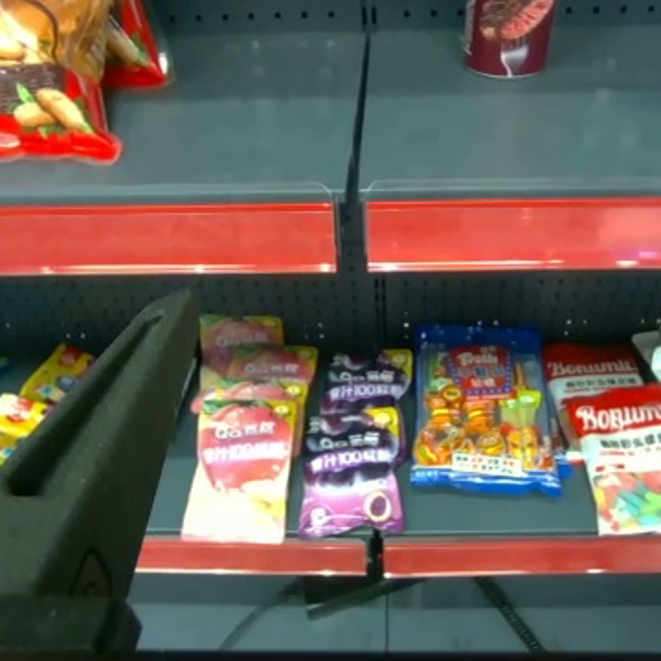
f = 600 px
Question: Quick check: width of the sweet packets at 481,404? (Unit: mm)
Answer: About 157 mm, judging by the image.

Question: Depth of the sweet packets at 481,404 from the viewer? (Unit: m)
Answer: I'd say 0.707 m.

